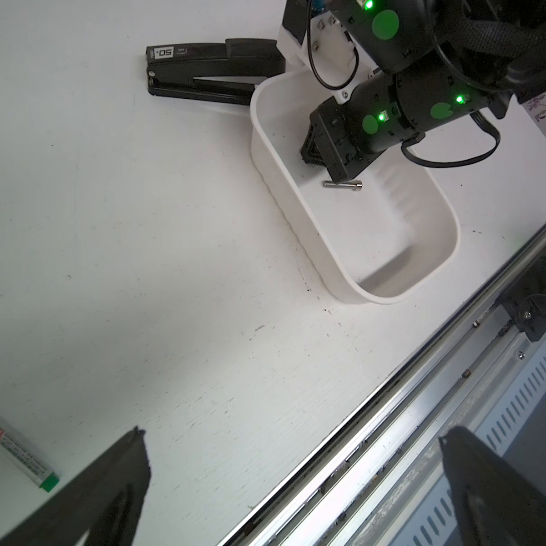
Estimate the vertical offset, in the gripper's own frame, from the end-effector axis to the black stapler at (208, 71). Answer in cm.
11.8 cm up
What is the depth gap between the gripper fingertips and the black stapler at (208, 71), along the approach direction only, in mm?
roughly 320 mm
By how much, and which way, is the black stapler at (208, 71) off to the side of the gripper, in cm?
9.8 cm to the left
